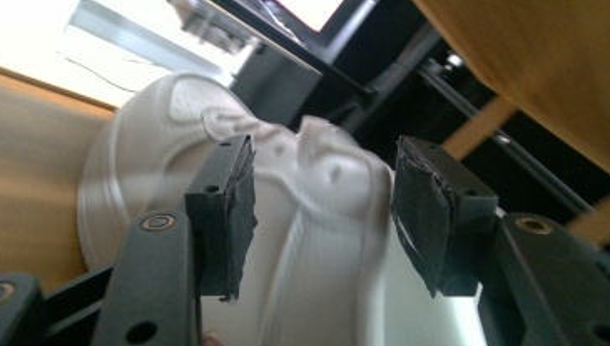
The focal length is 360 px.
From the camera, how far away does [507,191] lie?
111.5 centimetres

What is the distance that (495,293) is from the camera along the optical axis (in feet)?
0.245

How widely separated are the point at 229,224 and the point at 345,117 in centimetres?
169.5

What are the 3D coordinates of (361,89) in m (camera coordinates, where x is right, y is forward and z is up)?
(0.256, 1.634, 0.377)

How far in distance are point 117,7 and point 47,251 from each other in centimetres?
172.2

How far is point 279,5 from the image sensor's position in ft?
4.645

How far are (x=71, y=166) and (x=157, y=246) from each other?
139 millimetres

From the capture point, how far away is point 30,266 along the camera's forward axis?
13.0 centimetres

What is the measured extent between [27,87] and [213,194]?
17.9cm

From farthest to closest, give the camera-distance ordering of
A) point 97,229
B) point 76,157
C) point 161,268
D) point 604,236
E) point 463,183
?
point 604,236 → point 76,157 → point 97,229 → point 463,183 → point 161,268

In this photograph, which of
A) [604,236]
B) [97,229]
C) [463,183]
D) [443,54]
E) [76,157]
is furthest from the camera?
[443,54]

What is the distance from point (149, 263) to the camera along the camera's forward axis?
0.063 metres

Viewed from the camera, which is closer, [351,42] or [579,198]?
[579,198]

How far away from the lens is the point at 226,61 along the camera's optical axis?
2091 mm

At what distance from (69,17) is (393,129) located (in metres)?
1.411

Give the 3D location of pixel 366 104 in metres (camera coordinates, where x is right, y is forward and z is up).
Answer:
(0.278, 1.634, 0.309)

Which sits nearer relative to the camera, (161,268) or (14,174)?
(161,268)

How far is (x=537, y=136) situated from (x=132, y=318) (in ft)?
4.278

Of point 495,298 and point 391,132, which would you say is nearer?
point 495,298

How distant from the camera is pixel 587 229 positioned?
296mm

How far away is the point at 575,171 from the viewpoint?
103.5 cm

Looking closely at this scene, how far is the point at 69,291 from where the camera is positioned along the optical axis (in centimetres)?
6.9

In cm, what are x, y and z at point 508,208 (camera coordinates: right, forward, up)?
(61.8, 109.9, -10.6)
